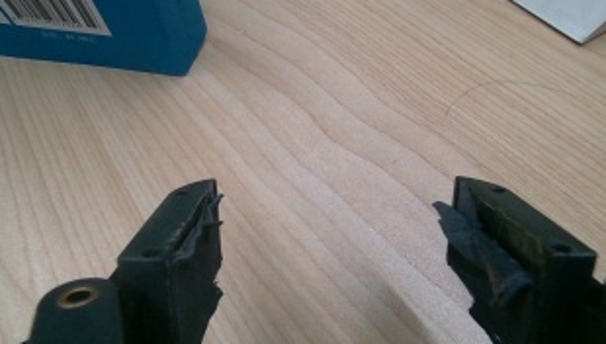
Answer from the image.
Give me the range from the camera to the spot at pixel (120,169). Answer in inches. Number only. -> 6
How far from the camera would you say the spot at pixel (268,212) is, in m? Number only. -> 0.14
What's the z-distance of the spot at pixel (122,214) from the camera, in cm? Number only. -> 14
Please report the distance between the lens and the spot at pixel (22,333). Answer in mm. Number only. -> 117
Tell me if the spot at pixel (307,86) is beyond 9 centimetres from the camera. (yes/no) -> Yes
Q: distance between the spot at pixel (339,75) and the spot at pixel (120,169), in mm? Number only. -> 91
